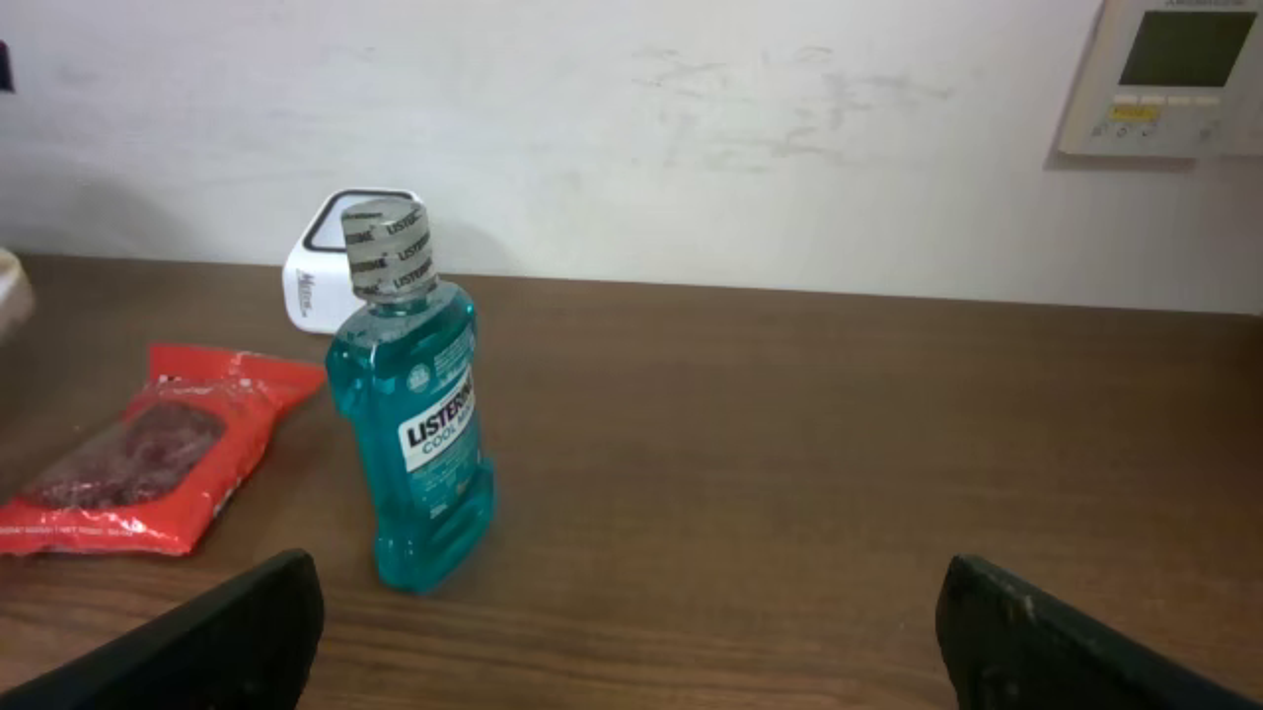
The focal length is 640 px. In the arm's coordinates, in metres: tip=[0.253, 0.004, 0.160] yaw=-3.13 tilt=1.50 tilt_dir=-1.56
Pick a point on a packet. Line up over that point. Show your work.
Packet: at (129, 496)
Going straight down, the gripper lands: below the picture
Error right in the picture: about -0.240 m
Error up in the picture: about 0.168 m
Picture right, in the arm's axes = (cos(yaw), sin(yaw)) = (cos(-3.13), sin(-3.13)) = (-1.000, -0.012)
Picture up, in the arm's axes = (-sin(yaw), cos(yaw)) = (0.012, -1.000)
Move = error right * picture right + error up * picture up = -0.240 * (-1.000, -0.012) + 0.168 * (0.012, -1.000) = (0.242, -0.165) m
Target = tip + move = (0.253, 0.004) + (0.242, -0.165) = (0.495, -0.161) m
Distance to move = sqrt(0.242^2 + (-0.165)^2) = 0.293 m
Already lined up (within 0.02 m)? 0.293 >= 0.02, so no
